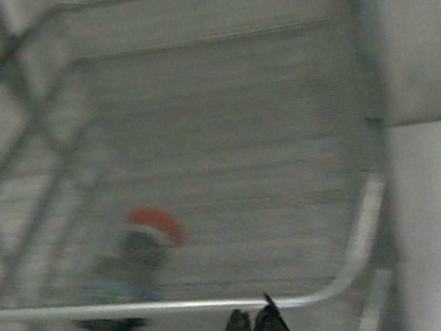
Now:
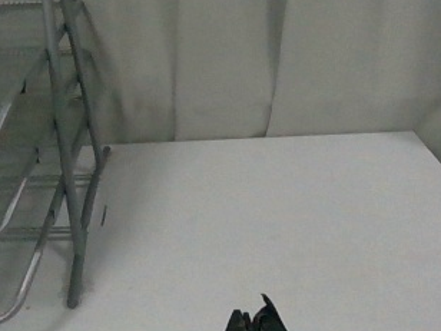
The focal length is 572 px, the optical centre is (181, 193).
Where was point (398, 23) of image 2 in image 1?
out of view
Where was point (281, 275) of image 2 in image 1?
out of view
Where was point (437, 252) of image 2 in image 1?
out of view
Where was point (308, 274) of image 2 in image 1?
out of view
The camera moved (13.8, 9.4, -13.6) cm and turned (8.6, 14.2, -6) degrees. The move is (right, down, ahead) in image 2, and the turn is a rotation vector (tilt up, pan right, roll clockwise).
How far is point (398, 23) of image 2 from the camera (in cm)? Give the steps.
In image 1: out of view, so can't triangulate
Depth by eye ≈ 64.0 cm
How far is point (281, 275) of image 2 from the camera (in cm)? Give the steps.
In image 1: out of view, so can't triangulate
Depth by eye ≈ 50.8 cm
